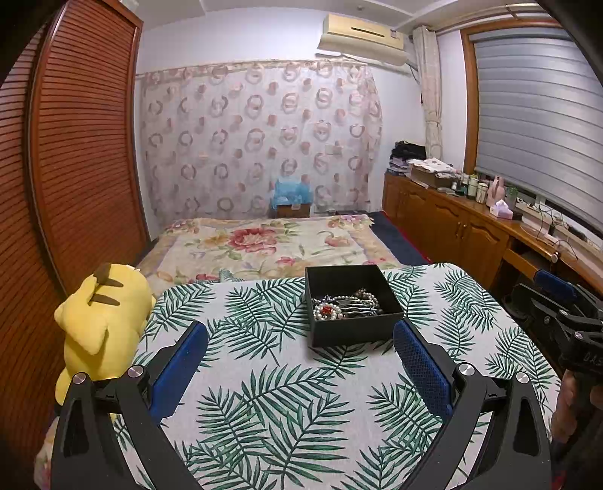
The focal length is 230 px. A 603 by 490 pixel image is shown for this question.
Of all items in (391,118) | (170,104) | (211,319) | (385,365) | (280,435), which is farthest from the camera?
(391,118)

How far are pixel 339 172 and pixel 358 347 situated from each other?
207.6 cm

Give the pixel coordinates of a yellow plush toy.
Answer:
[100, 324]

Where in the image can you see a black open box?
(354, 334)

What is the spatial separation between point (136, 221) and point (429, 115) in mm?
2514

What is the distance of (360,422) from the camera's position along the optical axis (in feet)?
0.69

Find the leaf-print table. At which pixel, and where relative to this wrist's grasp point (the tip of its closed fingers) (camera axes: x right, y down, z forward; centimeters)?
(264,396), offset (-4.4, 13.4, 11.1)

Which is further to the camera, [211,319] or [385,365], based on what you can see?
[211,319]

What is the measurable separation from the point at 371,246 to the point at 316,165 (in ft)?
3.99

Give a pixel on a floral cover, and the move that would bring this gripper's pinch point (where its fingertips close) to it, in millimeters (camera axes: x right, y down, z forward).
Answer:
(271,245), offset (-153, -93, 1086)

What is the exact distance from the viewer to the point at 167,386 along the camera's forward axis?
66 millimetres

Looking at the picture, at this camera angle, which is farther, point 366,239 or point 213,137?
point 213,137

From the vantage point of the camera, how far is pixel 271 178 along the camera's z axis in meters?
2.08

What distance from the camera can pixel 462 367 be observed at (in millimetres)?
62

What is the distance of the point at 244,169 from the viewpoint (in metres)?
1.99

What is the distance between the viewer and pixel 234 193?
2069 millimetres

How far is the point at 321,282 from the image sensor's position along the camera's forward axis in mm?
397

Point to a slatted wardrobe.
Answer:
(75, 158)

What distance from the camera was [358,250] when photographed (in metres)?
1.17

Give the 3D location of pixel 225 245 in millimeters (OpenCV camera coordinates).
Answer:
(-399, -55, 1191)

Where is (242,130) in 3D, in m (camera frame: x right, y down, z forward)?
(-0.527, -1.128, 1.810)

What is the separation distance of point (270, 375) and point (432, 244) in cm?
175.6
